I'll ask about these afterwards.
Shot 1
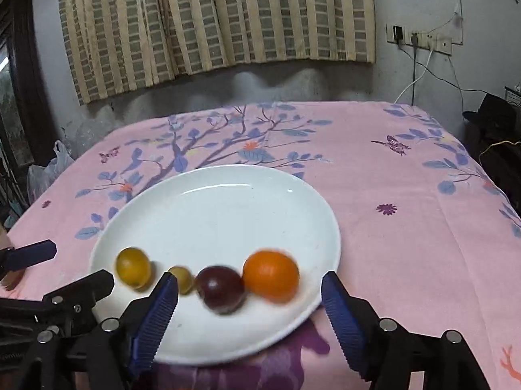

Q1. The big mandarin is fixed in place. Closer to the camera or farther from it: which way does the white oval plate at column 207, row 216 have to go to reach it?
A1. closer

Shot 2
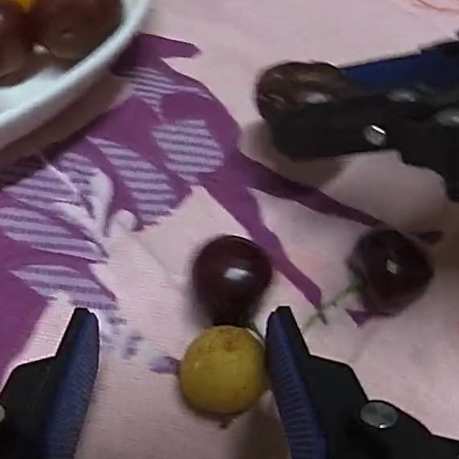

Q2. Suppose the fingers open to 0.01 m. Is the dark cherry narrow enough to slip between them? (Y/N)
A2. N

